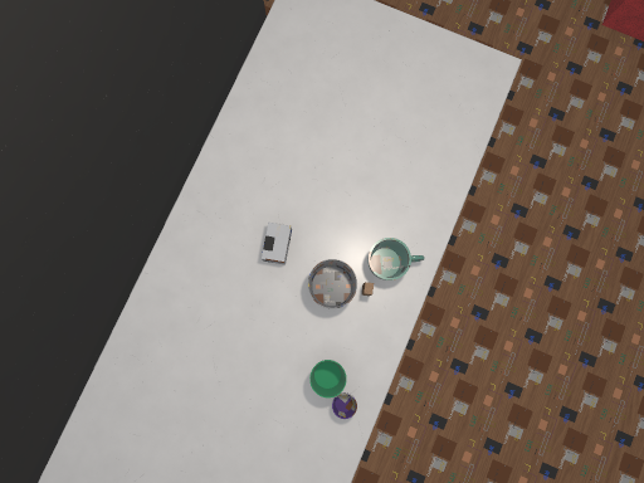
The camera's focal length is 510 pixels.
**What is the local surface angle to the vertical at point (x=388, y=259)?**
90°

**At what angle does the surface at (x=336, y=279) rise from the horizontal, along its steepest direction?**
0°

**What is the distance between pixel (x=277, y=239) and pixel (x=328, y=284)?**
15 cm

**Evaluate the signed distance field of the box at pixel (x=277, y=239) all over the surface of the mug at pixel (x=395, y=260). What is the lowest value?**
18 cm

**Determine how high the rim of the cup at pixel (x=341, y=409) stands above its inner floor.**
4 cm

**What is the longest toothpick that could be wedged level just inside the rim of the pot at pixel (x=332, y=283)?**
10 cm

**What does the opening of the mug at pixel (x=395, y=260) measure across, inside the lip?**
8 cm

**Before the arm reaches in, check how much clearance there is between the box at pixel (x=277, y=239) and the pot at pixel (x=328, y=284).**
6 cm

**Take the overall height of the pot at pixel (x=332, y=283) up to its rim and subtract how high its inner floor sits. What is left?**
8 cm

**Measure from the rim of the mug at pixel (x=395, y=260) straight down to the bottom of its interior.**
8 cm

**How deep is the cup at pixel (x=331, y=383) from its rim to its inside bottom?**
7 cm

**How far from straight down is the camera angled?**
9°

